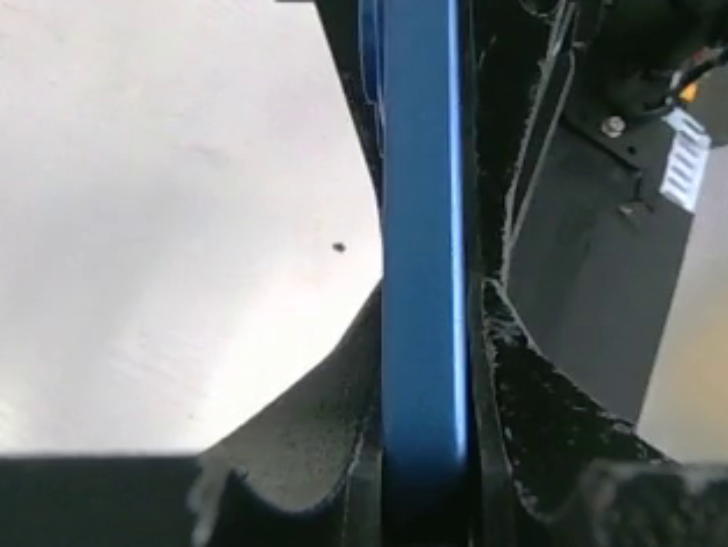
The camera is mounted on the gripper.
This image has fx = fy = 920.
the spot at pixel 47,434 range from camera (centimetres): 41.0
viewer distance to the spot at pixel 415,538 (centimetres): 9.1
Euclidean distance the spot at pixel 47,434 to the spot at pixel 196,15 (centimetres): 22.4
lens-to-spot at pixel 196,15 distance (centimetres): 48.7
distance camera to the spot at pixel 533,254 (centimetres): 53.3
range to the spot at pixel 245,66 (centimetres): 49.1
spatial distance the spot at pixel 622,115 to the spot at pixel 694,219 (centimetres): 8.7
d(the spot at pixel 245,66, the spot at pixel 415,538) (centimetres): 42.9
